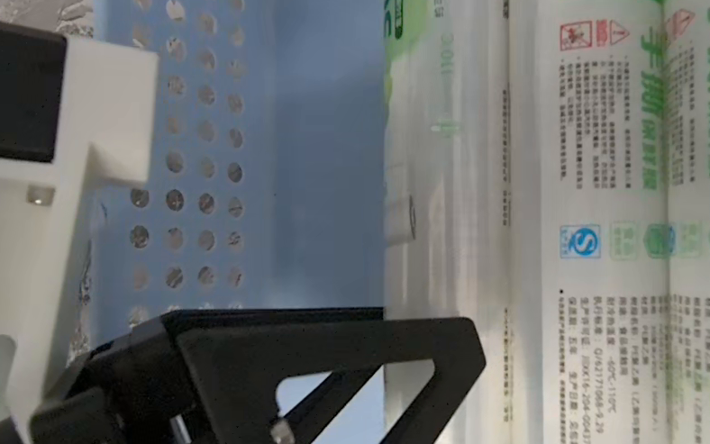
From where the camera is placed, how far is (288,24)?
0.306 m

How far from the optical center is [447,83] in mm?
196

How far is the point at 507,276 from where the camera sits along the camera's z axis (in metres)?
0.185

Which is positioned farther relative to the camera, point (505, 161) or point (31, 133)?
point (505, 161)

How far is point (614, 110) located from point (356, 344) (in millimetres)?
93

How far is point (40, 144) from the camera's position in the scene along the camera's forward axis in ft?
0.478

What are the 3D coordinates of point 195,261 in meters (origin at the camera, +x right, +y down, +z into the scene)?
(-0.064, 0.016, 0.270)

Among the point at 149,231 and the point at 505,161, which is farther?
the point at 149,231

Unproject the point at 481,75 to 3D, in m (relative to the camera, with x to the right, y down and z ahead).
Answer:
(0.042, -0.044, 0.193)

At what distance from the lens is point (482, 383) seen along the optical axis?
0.599ft

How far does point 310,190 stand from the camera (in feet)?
0.950

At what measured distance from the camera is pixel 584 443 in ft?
0.516

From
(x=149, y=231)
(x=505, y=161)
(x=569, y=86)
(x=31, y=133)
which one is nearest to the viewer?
(x=31, y=133)

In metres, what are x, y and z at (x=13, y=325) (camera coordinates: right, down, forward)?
(-0.073, 0.022, 0.146)

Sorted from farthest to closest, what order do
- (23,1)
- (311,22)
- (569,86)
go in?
(23,1) → (311,22) → (569,86)

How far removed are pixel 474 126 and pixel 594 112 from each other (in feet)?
0.130

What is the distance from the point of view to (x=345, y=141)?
28.0cm

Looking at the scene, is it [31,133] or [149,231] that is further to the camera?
[149,231]

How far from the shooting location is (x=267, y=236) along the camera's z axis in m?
0.301

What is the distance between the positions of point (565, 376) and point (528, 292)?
26 millimetres

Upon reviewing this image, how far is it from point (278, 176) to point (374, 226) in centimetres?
6.1

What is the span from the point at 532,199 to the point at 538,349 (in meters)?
0.042

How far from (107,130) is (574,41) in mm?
123
